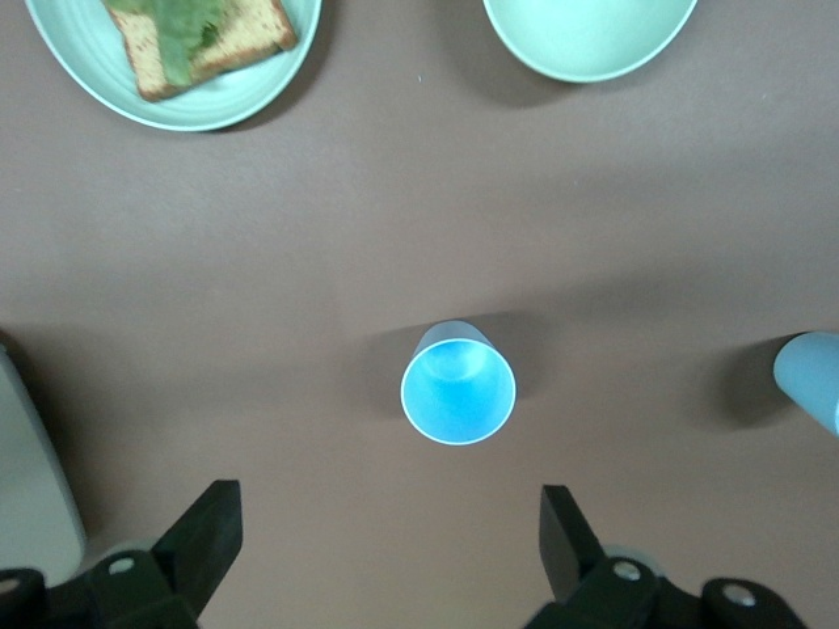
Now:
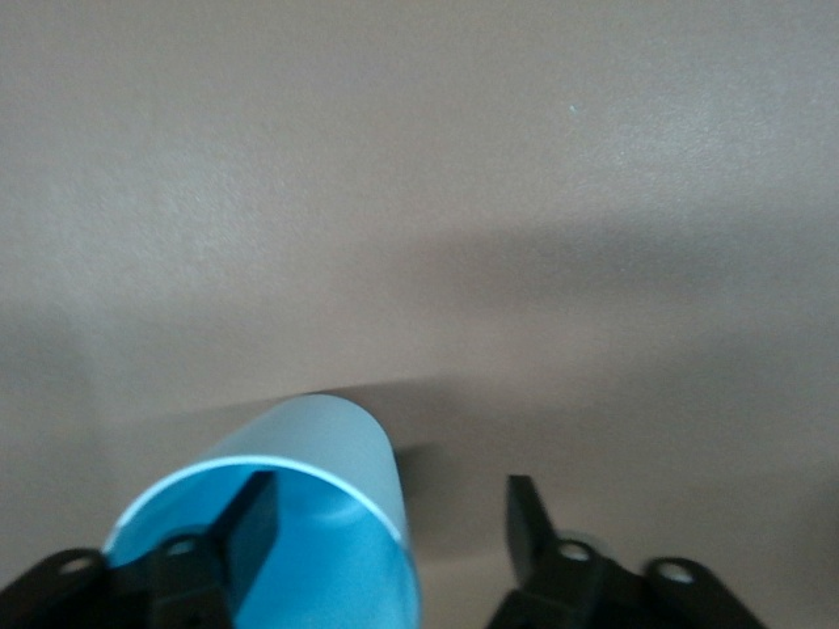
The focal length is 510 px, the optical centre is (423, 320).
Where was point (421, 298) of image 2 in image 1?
[500, 274]
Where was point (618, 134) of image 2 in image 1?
[595, 193]
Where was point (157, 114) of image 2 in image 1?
[376, 192]
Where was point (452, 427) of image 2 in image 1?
[515, 335]
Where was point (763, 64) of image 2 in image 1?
[666, 157]
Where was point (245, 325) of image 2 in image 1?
[416, 289]
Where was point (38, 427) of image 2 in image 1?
[317, 341]
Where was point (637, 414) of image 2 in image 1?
[606, 327]
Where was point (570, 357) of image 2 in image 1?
[572, 300]
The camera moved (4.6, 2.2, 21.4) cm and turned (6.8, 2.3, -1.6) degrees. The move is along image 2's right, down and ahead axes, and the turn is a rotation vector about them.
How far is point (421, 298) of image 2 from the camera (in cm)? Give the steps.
In image 1: (500, 274)
Lens distortion: small
Corrected for the turn = (500, 274) rotated by (-6.8, -2.3, 1.6) degrees = (479, 337)
Parallax in x = 479 − 421 = 58 px
Pixels from centre = 479 − 423 = 56 px
Depth = (focal length × move right − pixels from centre × move ahead) / parallax = (510 × 4.6 − 56 × 21.4) / 58 = (2346 − 1198.4) / 58 = 1147.6 / 58 = 19.8 cm
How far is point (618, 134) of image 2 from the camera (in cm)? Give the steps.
In image 1: (595, 193)
Lens distortion: small
Corrected for the turn = (595, 193) rotated by (-6.8, -2.3, 1.6) degrees = (572, 261)
Parallax in y = 261 − 134 = 127 px
Pixels from centre = 261 − 320 = -59 px
Depth = (focal length × move down − pixels from centre × move ahead) / parallax = (510 × 2.2 − (-59) × 21.4) / 127 = (1122 − (-1262.6)) / 127 = 2384.6 / 127 = 18.8 cm
